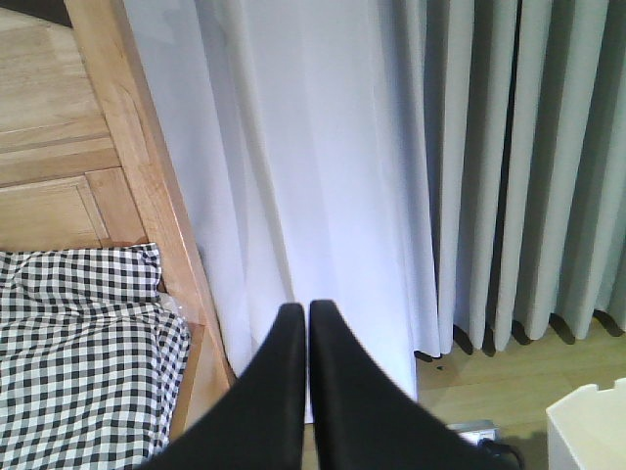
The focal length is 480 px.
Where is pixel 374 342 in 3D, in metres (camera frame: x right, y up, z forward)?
(0.153, -0.273, 1.037)

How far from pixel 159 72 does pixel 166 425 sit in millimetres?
571

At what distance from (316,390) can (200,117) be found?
0.851 meters

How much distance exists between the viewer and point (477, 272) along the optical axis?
3.806 feet

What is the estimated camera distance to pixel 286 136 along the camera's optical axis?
85.2 centimetres

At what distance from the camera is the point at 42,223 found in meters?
0.839

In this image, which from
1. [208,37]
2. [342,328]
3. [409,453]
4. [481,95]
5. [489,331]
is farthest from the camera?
[489,331]

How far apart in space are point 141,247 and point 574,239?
0.985 metres

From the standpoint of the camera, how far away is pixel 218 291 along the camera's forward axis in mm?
980

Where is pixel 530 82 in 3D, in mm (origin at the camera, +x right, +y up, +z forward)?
(429, 247, 924)

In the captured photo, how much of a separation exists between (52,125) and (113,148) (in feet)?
0.311

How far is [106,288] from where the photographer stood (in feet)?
2.722

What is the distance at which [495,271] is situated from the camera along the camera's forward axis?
1.164 m

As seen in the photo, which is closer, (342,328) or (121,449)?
(342,328)

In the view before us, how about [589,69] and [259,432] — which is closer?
[259,432]

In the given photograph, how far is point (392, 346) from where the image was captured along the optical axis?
104.3 centimetres

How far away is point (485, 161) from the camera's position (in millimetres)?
1019

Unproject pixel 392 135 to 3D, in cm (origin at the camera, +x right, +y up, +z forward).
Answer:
(16.6, 14.4, 89.3)

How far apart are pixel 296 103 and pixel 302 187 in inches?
5.98

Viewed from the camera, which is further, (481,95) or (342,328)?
(481,95)

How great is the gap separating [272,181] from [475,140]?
464 mm

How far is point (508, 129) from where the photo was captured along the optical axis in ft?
3.251

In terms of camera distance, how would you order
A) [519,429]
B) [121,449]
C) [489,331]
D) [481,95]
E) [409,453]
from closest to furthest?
[409,453] → [121,449] → [481,95] → [519,429] → [489,331]
